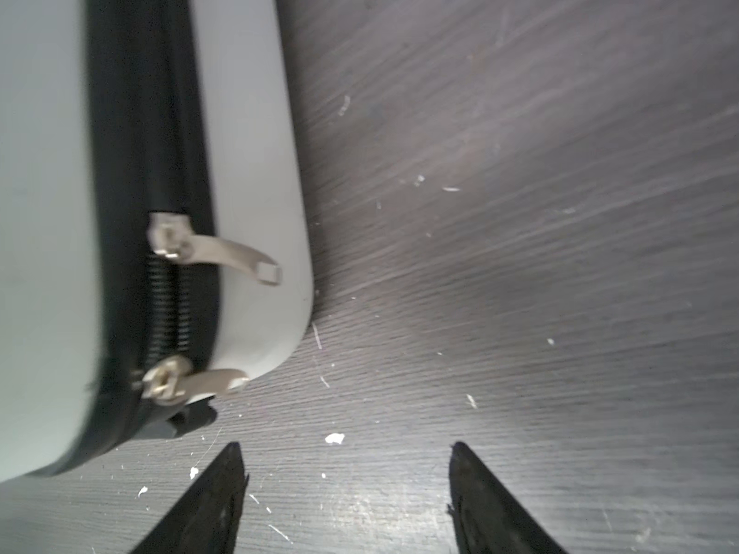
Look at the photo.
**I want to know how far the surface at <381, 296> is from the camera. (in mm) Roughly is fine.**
173 mm

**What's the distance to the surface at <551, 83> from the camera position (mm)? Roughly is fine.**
146 mm

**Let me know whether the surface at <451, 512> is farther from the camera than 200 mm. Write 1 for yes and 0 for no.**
0

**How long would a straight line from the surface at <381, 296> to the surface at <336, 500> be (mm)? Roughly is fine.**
111 mm

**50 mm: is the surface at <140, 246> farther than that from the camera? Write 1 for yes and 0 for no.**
1

